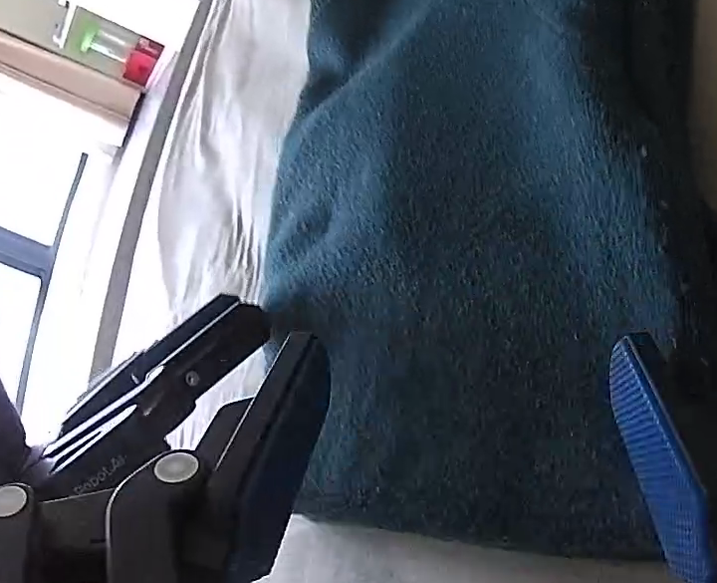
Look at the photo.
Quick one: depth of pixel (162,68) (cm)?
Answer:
216.6 centimeters
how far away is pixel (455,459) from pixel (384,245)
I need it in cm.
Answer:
8.7 centimeters
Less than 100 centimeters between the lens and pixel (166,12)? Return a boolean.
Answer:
false
